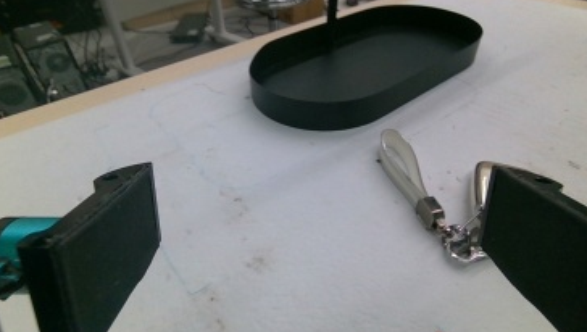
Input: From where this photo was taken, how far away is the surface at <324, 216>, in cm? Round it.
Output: Close to 24 centimetres.
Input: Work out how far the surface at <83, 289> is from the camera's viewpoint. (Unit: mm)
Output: Maybe 60 millimetres.
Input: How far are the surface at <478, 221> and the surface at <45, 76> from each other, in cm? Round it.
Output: I'd say 166 centimetres.
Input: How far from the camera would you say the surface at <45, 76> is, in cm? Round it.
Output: About 138 centimetres from the camera.
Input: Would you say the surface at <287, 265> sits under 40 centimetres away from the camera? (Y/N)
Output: Y
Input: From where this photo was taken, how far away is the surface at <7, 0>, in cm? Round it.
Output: The surface at <7, 0> sits about 209 centimetres away.
